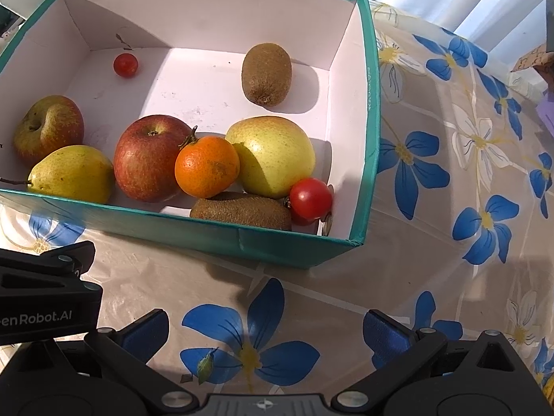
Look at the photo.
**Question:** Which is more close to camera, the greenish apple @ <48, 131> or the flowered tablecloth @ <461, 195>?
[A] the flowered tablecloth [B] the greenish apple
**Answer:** B

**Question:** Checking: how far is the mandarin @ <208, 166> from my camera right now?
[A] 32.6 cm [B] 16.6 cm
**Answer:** B

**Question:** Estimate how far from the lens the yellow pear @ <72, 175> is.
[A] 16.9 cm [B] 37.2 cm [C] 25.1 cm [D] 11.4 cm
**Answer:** A

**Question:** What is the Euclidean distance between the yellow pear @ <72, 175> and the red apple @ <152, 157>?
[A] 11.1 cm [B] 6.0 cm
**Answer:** B

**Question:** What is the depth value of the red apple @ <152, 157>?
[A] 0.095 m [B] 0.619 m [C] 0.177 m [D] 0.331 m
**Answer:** C

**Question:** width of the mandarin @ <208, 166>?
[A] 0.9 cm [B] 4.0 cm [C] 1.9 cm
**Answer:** B

